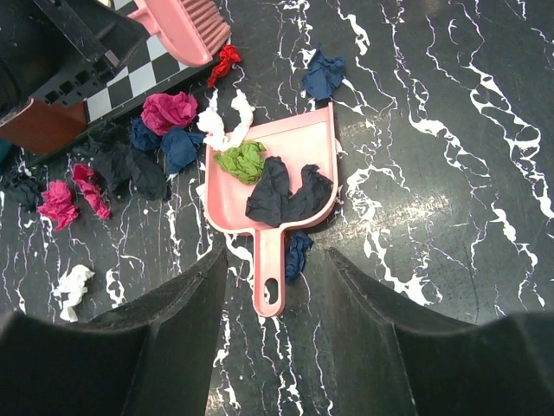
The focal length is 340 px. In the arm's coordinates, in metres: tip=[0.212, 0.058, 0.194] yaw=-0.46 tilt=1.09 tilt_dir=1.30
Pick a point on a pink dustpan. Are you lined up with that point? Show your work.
Pink dustpan: pixel (303, 139)
Where the gripper would land if lowered straight down: (343, 268)
Error right in the picture ~ -0.034 m
Error up in the picture ~ 0.133 m
Picture right, in the arm's axes = (cos(yaw), sin(yaw)) = (cos(-0.46), sin(-0.46)) = (0.896, -0.444)
Picture up, in the arm's axes = (-sin(yaw), cos(yaw)) = (0.444, 0.896)
Move = error right * picture right + error up * picture up = -0.034 * (0.896, -0.444) + 0.133 * (0.444, 0.896) = (0.029, 0.134) m
Goal = tip + move = (0.212, 0.058) + (0.029, 0.134) = (0.241, 0.192) m
Length of the move = sqrt(0.029**2 + 0.134**2) = 0.137 m
Lined up (within 0.02 m)? 0.137 >= 0.02, so no
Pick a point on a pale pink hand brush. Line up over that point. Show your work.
Pale pink hand brush: pixel (191, 28)
Where the gripper would land if lowered straight down: (343, 268)
Error right in the picture ~ -0.134 m
Error up in the picture ~ 0.243 m
Picture right, in the arm's axes = (cos(yaw), sin(yaw)) = (cos(-0.46), sin(-0.46)) = (0.896, -0.444)
Picture up, in the arm's axes = (-sin(yaw), cos(yaw)) = (0.444, 0.896)
Move = error right * picture right + error up * picture up = -0.134 * (0.896, -0.444) + 0.243 * (0.444, 0.896) = (-0.012, 0.277) m
Goal = tip + move = (0.212, 0.058) + (-0.012, 0.277) = (0.200, 0.335) m
Length of the move = sqrt((-0.012)**2 + 0.277**2) = 0.277 m
Lined up to begin with (within 0.02 m)? 0.277 >= 0.02, so no
